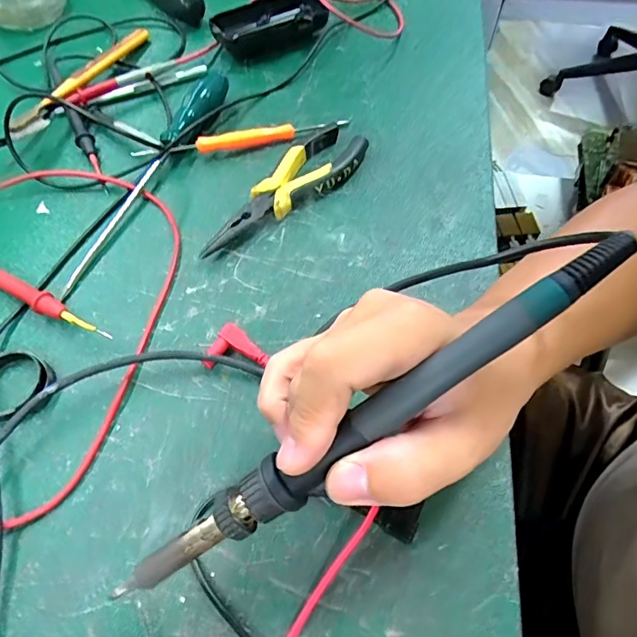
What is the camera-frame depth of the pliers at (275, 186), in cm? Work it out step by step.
Edges: (202, 249), (363, 159)
Actual size parallel to the image plane ≈ 13.7 cm
Apparent size = √((363 - 202)² + (249 - 159)²) = 184 px
Focal length ≈ 490 px
Distance from the camera = focal length × actual size / apparent size = 490 × 13.7 / 184 = 36.5 cm
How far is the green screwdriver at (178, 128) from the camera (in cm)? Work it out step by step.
Edges: (213, 70), (65, 299)
Actual size parallel to the image plane ≈ 20.5 cm
Apparent size = √((213 - 65)² + (299 - 70)²) = 273 px
Distance from the camera = focal length × actual size / apparent size = 490 × 20.5 / 273 = 36.8 cm
